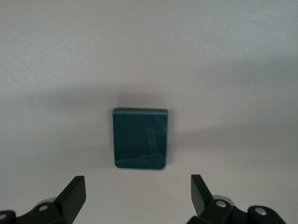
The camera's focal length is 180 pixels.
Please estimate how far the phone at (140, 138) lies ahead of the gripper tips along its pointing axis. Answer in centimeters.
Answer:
6.9 cm forward.
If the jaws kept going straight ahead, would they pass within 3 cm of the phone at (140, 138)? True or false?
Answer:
True.
